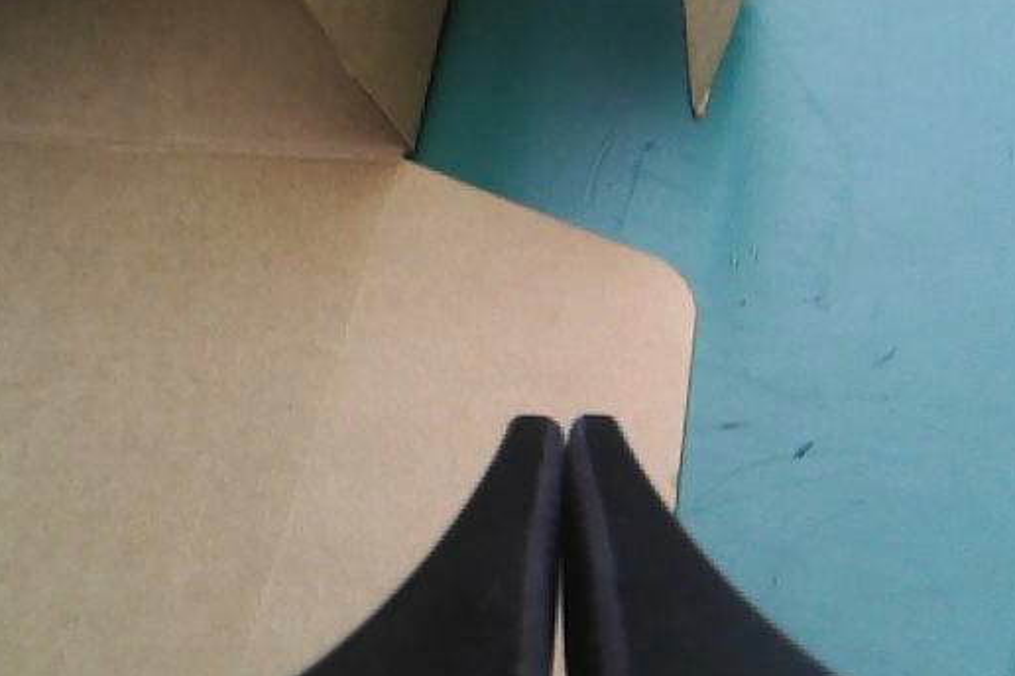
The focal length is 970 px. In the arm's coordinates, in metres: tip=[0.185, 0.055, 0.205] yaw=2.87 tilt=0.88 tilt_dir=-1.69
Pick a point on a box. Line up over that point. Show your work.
Box: at (237, 344)
Spot straight below the gripper: (647, 621)
Error right in the picture ≈ -0.118 m
Error up in the picture ≈ 0.076 m
Picture right, in the arm's axes = (cos(yaw), sin(yaw)) = (cos(2.87), sin(2.87)) = (-0.963, 0.268)
Picture up, in the arm's axes = (-sin(yaw), cos(yaw)) = (-0.268, -0.963)
Move = error right × picture right + error up × picture up = -0.118 × (-0.963, 0.268) + 0.076 × (-0.268, -0.963) = (0.093, -0.105) m
New position = tip + move = (0.185, 0.055) + (0.093, -0.105) = (0.278, -0.050) m
Length of the move = √(0.093² + (-0.105)²) = 0.140 m
Lined up already (within 0.02 m)? 0.140 ≥ 0.02, so no
